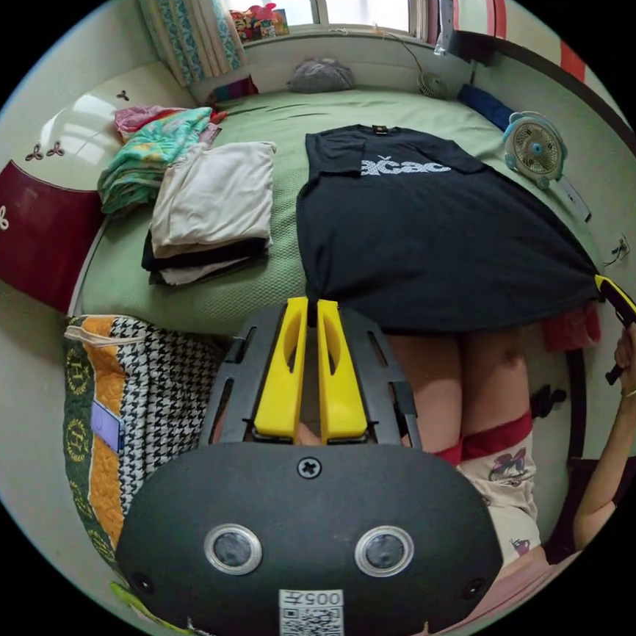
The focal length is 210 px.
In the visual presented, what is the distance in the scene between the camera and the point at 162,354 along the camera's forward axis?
0.483 meters

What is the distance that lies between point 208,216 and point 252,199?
10.8cm

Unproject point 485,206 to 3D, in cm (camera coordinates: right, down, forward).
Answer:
(52.7, -34.7, 46.2)

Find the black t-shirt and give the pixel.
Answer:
(428, 241)

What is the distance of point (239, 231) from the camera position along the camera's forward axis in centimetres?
39.7

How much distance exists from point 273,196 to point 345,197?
20.0cm

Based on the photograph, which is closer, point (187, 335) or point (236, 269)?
point (236, 269)

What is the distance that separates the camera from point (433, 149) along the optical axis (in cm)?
55.4

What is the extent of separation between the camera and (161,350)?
483 millimetres

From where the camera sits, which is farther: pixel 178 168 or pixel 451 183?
pixel 451 183

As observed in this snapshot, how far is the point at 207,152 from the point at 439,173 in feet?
2.339

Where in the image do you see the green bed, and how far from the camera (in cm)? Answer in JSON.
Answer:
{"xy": [281, 167], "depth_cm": 55.1}

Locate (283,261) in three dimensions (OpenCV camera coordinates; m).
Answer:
(-0.078, -0.130, 0.456)

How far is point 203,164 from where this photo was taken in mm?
413

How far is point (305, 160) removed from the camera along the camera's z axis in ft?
1.824

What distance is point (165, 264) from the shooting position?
16.05 inches

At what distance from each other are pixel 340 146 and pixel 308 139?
14.1 cm

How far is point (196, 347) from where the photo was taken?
611 millimetres

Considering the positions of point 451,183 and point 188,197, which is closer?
point 188,197
